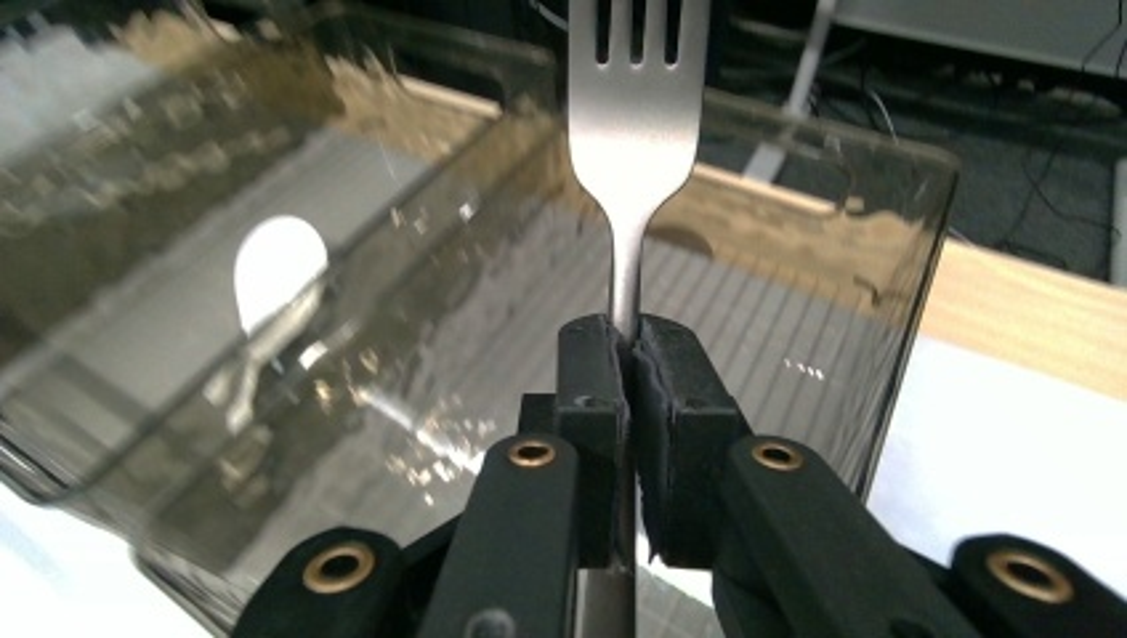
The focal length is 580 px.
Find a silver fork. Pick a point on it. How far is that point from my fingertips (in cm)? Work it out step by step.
Where the fingertips would meet: at (608, 362), depth ≈ 11.2 cm
Silver fork: at (631, 99), depth ≈ 9.8 cm
Forward = object depth − fingertip depth = 9.8 − 11.2 = -1.4 cm
Right of the fingertips ≈ 0.3 cm
Down from the fingertips ≈ -4.6 cm
Straight-line distance = √(forward² + right² + down²) = √((-1.4)² + 0.3² + (-4.6)²) = 4.8 cm
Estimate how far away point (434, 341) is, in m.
0.23
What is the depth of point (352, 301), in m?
0.21
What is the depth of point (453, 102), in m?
0.33
